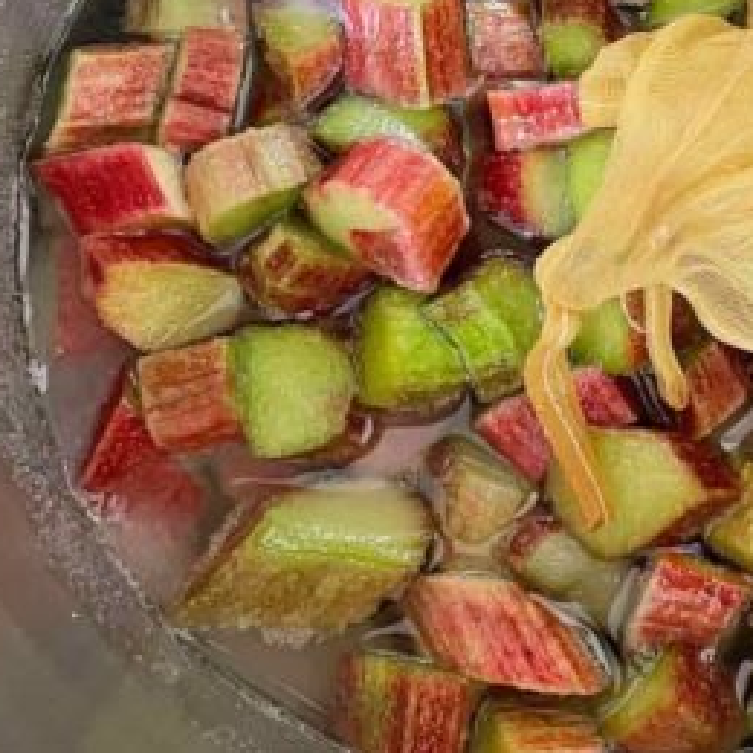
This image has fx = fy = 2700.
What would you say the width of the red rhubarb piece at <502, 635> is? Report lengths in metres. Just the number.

0.019

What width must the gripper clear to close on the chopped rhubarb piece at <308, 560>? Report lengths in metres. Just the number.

0.029

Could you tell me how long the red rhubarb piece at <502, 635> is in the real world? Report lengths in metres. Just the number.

0.042

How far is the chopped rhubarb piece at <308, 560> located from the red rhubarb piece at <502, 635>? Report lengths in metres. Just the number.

0.040

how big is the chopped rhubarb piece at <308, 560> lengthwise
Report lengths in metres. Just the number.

0.053

